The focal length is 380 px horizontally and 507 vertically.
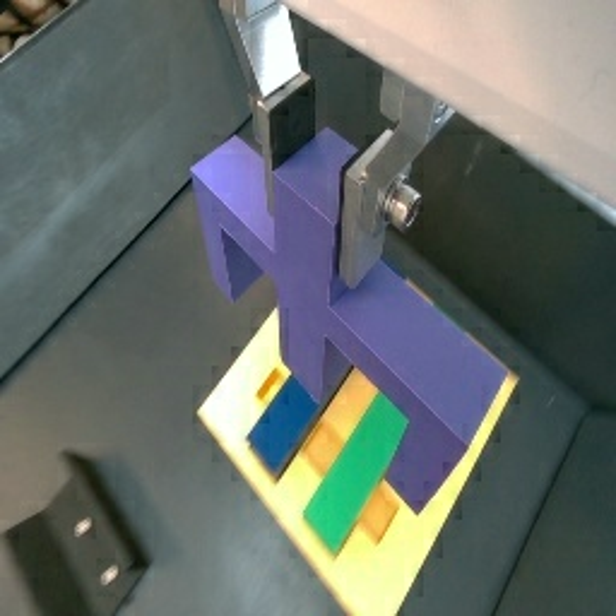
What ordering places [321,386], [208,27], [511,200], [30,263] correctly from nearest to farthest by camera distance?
[321,386]
[511,200]
[30,263]
[208,27]

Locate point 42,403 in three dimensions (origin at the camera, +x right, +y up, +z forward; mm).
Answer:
(-316, -88, 454)

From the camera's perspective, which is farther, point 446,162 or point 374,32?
point 446,162

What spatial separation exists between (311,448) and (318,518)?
7.4 centimetres

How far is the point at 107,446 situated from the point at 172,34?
41.6cm

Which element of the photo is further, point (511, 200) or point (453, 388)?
point (511, 200)

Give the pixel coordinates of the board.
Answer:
[458,472]

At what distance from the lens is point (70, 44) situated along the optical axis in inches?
18.31

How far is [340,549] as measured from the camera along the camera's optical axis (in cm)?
32.4

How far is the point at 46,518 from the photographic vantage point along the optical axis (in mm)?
403

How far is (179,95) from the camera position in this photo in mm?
531

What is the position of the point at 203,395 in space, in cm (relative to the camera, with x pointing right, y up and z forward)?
(-11.6, -7.9, 44.5)

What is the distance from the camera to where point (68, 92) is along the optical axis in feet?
1.541

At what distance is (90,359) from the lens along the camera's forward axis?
0.469 m

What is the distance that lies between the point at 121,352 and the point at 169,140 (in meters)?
0.232

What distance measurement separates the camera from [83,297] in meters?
0.499

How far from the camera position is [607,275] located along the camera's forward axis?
0.336 metres

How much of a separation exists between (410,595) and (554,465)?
186 millimetres
